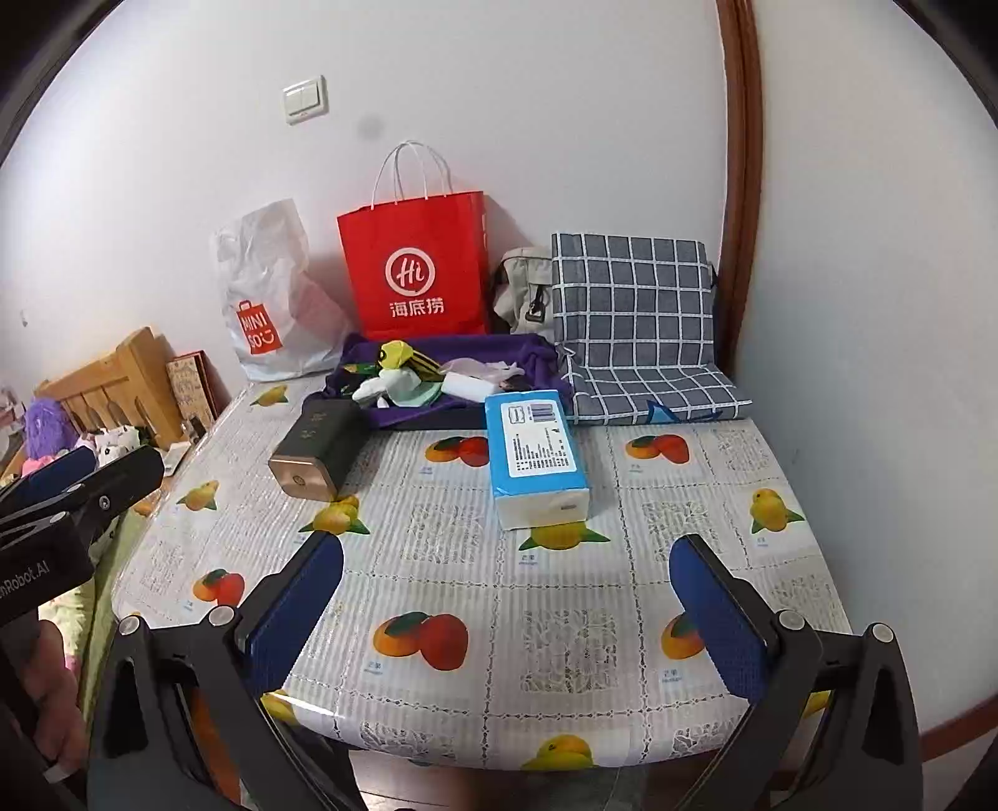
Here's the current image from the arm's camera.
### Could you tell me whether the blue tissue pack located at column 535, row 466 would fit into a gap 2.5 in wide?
no

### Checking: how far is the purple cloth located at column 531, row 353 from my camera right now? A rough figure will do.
about 57 cm

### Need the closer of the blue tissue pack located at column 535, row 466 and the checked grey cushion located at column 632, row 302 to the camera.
the blue tissue pack

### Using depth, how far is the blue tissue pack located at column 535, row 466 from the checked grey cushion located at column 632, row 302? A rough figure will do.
about 34 cm

